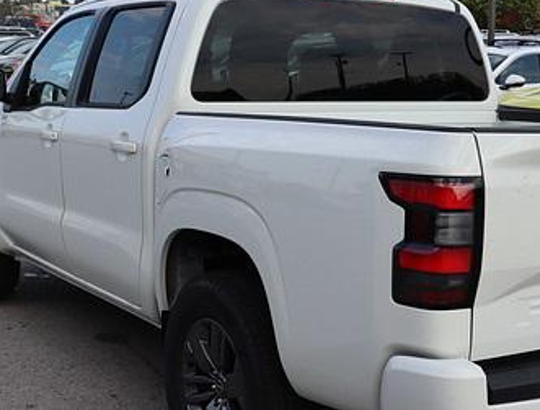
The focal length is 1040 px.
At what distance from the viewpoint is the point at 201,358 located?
12.9 ft

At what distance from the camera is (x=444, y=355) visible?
9.50ft

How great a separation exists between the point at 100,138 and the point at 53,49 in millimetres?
1227

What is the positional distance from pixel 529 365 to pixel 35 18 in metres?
65.9

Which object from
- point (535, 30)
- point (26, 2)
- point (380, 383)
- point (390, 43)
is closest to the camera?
point (380, 383)

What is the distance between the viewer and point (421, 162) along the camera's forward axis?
9.38 ft

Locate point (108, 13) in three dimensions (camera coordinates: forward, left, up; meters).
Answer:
(5.13, 0.77, 0.91)

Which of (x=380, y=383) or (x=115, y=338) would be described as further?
(x=115, y=338)

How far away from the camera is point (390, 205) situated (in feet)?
9.65

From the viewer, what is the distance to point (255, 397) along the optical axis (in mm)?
3517

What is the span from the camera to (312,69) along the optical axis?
4.61 meters

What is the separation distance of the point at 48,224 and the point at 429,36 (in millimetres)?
2126

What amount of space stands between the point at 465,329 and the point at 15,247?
3.77 m

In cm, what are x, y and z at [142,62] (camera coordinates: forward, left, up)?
(465, 55, 62)

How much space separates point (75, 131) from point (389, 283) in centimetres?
246

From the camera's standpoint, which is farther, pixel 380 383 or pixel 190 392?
pixel 190 392

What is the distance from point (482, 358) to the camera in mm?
2954

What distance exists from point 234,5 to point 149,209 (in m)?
0.94

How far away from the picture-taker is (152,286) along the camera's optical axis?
4.35 meters

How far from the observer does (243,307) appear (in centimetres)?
359

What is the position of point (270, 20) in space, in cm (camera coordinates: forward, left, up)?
(453, 0, 79)

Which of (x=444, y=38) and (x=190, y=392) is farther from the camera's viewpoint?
(x=444, y=38)

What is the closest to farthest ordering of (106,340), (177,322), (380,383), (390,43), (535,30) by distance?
(380,383), (177,322), (390,43), (106,340), (535,30)
